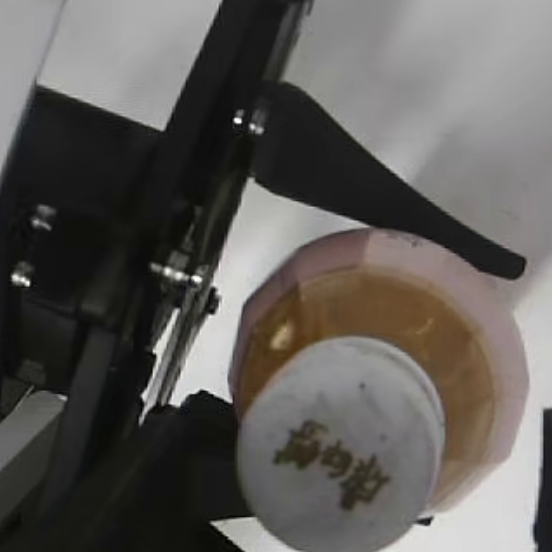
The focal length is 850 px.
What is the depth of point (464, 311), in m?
0.160
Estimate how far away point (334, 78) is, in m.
0.333
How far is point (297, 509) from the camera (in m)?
0.115
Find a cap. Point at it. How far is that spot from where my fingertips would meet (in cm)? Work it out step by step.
Where the fingertips would meet: pixel (365, 479), depth ≈ 12.1 cm
Cap: pixel (337, 448), depth ≈ 11.5 cm
Ahead = object depth - fingertip depth = 11.5 - 12.1 = -0.6 cm
Right of the fingertips ≈ -0.4 cm
Down from the fingertips ≈ -0.5 cm
Total distance = √(ahead² + right² + down²) = √((-0.6)² + (-0.4)² + (-0.5)²) = 0.9 cm
